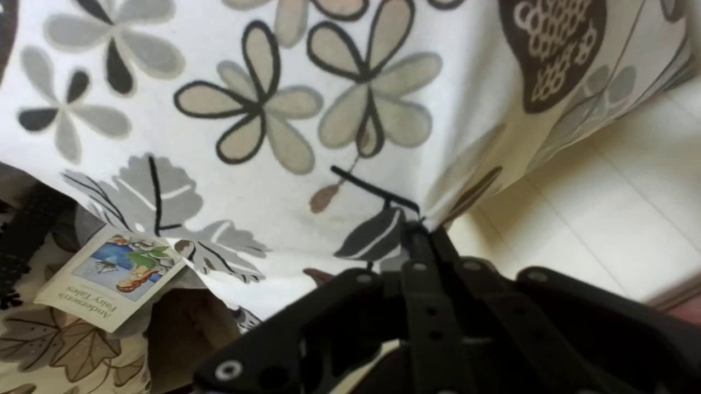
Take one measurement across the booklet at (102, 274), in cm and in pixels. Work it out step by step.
Real size ≈ 14.1 cm
Opposite edges: (79, 250), (140, 312)
Apparent size = √((140 - 79)² + (312 - 250)²) = 87 px
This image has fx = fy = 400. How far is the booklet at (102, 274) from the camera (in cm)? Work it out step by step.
Distance from the camera = focal length · real size / apparent size = 400 · 14.1 / 87 = 64.8 cm
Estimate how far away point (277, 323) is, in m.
0.099
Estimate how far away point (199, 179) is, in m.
0.161
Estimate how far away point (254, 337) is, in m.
0.095
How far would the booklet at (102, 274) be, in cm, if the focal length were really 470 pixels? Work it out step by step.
Distance from the camera = focal length · real size / apparent size = 470 · 14.1 / 87 = 76.2 cm
